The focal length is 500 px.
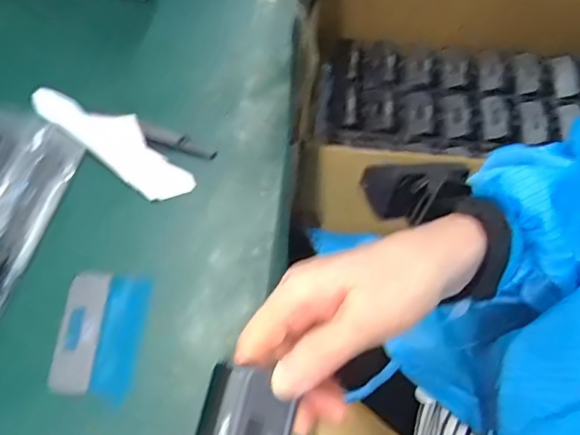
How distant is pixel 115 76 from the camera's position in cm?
46.6

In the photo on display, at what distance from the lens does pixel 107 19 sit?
1.449ft

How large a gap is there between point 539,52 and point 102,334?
0.794 metres

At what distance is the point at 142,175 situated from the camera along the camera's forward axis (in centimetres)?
34.5

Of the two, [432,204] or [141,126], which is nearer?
[432,204]

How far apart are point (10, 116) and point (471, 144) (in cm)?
62.1

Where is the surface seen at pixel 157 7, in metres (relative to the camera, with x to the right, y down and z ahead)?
(-0.114, -0.180, 0.430)

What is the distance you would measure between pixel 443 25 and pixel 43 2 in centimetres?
61.3

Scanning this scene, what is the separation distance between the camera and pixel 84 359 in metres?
0.299

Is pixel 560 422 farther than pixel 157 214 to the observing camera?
No

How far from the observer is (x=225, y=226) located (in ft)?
1.116

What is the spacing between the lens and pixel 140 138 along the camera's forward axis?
1.158ft

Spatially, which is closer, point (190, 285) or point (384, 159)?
point (190, 285)

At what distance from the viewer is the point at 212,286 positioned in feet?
1.053

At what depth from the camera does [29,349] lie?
294mm

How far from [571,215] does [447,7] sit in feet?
2.014

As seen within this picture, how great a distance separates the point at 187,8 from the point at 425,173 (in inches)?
9.87

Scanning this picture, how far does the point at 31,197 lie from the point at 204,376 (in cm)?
16.5

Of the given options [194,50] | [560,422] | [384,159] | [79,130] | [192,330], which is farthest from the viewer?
[384,159]

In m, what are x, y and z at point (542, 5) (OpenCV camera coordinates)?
(0.372, -0.312, 0.749)

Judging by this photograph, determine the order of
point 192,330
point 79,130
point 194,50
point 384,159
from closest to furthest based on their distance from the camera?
point 192,330
point 79,130
point 194,50
point 384,159

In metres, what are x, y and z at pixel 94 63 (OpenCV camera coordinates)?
(-0.182, -0.143, 0.464)

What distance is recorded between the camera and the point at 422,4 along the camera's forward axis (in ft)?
2.624
